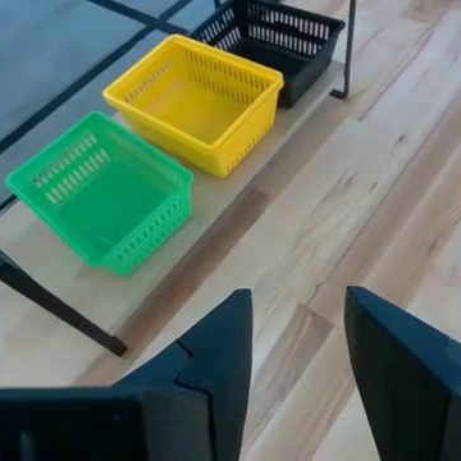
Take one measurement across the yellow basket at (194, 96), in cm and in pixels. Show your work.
True span ≈ 15.9 cm
Opposite edges: (133, 66), (265, 132)
Apparent span = √((265 - 133)² + (132 - 66)²) = 148 px
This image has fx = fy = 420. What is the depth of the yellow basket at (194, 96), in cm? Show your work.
Depth = focal length · true span / apparent span = 420 · 15.9 / 148 = 45.1 cm
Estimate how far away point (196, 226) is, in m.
0.41
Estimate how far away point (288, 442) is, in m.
0.34
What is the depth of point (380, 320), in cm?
8.3
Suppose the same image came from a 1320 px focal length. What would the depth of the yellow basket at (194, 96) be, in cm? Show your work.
Depth = focal length · true span / apparent span = 1320 · 15.9 / 148 = 141.8 cm
